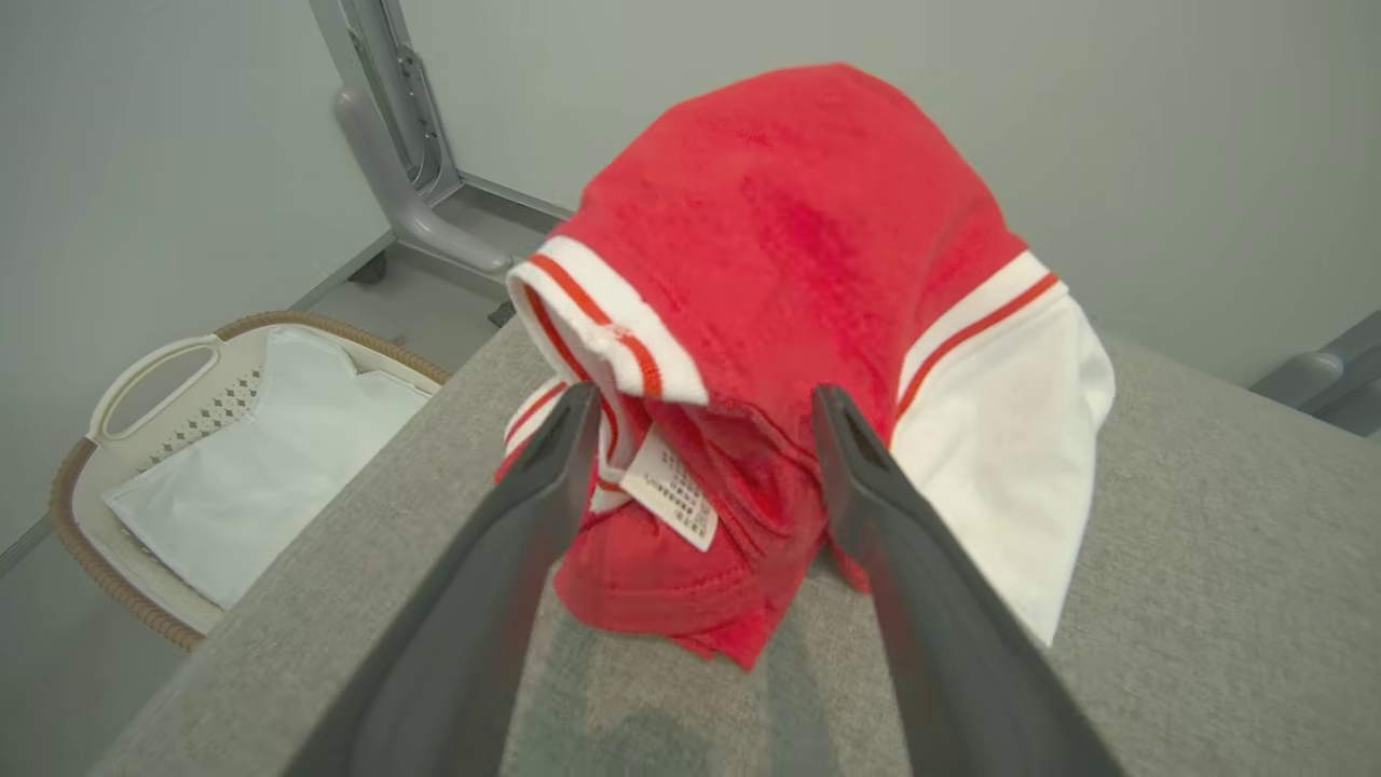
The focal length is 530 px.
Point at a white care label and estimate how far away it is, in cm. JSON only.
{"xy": [659, 484], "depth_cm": 12.4}
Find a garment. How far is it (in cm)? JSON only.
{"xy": [783, 257], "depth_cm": 11.8}
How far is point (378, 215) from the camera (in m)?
0.61
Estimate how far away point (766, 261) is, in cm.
11.6
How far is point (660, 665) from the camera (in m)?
0.14
